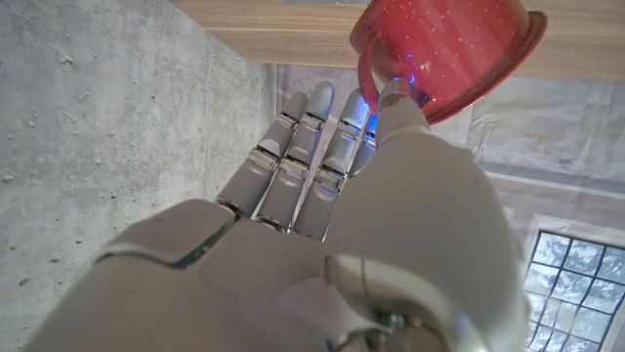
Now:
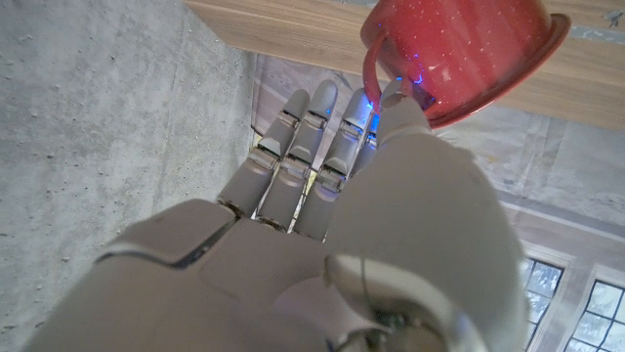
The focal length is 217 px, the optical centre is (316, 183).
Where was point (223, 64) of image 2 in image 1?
[245, 80]
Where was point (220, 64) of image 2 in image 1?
[243, 80]
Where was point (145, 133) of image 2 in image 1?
[185, 160]
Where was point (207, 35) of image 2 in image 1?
[229, 56]
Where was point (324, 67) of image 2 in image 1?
[346, 68]
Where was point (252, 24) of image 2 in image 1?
[272, 39]
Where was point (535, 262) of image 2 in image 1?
[605, 247]
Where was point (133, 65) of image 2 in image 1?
[170, 99]
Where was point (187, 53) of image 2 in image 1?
[213, 77]
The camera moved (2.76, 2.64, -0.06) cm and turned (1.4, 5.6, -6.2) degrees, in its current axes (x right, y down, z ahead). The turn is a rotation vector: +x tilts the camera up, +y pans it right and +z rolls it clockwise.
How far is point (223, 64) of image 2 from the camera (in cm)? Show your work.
In image 1: (245, 80)
Lens distortion: small, but non-square pixels can throw off triangulation
Estimated depth ≈ 59.1 cm
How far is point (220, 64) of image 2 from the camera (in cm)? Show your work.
In image 1: (243, 80)
Lens distortion: small, but non-square pixels can throw off triangulation
Estimated depth ≈ 58.1 cm
